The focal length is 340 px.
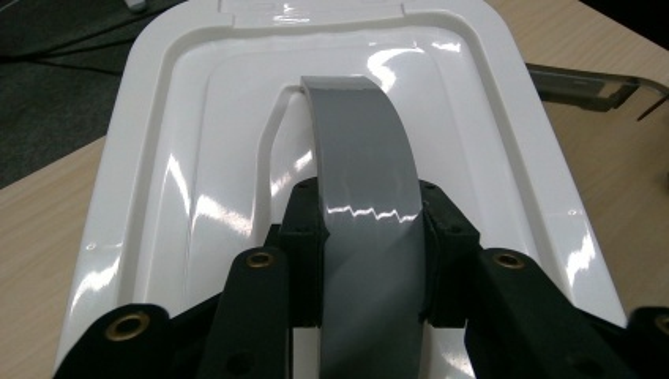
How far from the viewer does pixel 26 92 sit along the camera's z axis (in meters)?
1.23

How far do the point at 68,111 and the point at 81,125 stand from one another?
8.6 centimetres

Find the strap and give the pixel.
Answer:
[371, 237]

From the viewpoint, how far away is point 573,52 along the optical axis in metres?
0.43

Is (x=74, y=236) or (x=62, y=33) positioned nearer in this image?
(x=74, y=236)

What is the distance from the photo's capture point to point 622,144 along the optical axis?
1.213 feet

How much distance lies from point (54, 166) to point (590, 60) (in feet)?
2.07

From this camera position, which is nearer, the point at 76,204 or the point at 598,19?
the point at 76,204

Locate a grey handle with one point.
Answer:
(363, 149)

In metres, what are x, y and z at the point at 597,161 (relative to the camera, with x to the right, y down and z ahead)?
(0.278, -0.030, 0.359)

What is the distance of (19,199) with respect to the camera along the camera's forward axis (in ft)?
1.10

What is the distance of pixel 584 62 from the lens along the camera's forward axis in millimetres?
425

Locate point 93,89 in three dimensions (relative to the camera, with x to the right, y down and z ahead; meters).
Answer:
(-0.880, -0.367, 1.241)

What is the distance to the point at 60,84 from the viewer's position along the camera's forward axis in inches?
49.16

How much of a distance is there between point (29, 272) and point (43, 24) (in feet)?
5.28

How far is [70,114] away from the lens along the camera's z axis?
3.899 ft

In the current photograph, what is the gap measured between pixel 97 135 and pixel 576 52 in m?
1.33

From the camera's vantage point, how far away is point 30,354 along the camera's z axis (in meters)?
0.27

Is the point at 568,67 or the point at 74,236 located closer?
the point at 74,236
